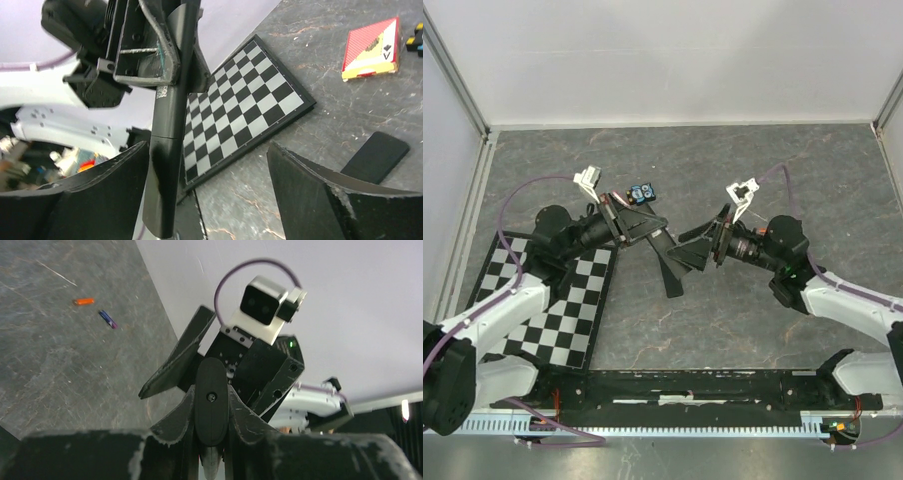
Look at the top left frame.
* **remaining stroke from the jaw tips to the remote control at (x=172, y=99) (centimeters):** 1.5
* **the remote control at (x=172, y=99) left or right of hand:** left
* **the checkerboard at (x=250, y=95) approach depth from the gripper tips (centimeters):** 25.4
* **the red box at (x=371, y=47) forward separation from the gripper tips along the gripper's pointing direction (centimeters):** 20.7
